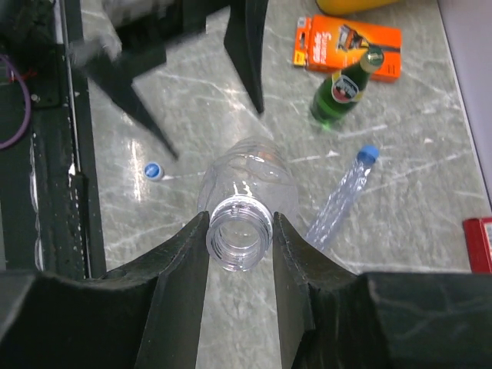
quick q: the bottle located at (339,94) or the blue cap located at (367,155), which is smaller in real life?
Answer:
the blue cap
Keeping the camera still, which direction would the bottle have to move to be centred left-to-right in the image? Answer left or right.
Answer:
left
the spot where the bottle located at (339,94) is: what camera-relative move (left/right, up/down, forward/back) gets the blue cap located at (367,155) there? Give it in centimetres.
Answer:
left: 7.3 cm / up: 8.6 cm / back: 7.8 cm
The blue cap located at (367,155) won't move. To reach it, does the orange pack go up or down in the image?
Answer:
down
